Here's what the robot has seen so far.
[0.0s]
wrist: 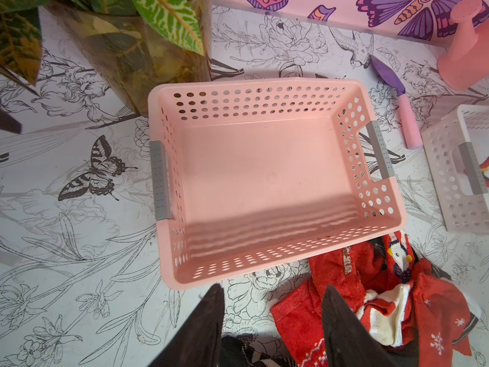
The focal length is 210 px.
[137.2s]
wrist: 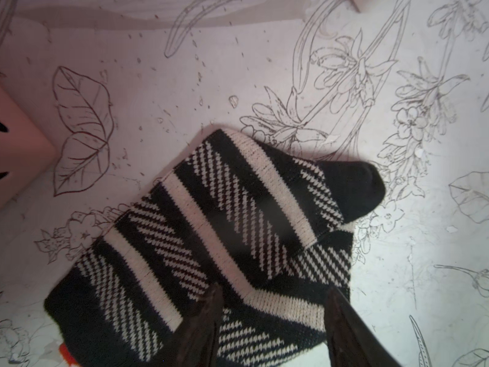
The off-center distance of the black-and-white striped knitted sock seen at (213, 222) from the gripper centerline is 3.2 centimeters left.
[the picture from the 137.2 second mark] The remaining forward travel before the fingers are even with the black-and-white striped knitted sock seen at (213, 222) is 2.5 centimeters.
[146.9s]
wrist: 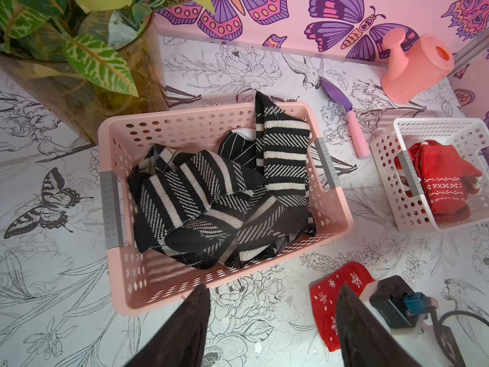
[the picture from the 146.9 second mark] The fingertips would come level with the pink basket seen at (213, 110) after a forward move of 23.9 centimeters.
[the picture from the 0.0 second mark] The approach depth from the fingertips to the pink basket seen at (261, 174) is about 22.6 centimeters.
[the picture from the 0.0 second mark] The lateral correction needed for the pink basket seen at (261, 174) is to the left.
